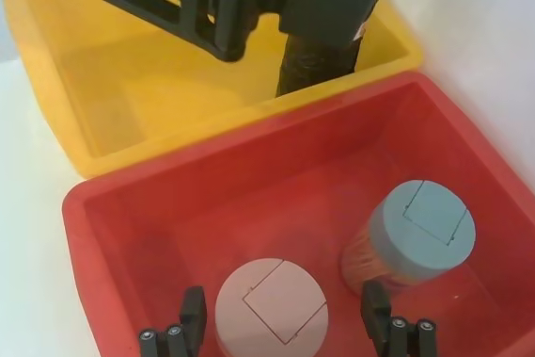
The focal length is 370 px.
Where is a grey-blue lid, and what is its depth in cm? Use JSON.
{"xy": [422, 230], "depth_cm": 18.3}
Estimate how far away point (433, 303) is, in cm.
25.2
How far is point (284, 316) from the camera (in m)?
0.16
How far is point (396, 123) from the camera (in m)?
0.27
